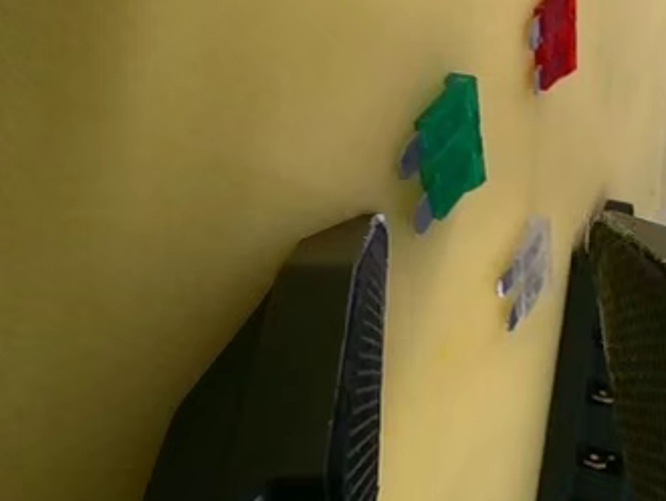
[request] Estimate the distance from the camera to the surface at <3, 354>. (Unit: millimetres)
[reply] 68 millimetres
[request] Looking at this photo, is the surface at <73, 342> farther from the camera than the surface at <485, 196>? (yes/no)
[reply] no
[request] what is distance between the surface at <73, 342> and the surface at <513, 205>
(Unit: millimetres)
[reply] 97 millimetres
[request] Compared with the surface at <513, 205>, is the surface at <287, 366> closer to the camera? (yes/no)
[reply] yes
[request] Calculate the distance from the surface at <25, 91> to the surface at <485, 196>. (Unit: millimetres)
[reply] 90 millimetres
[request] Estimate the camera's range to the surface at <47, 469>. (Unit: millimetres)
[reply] 72 millimetres
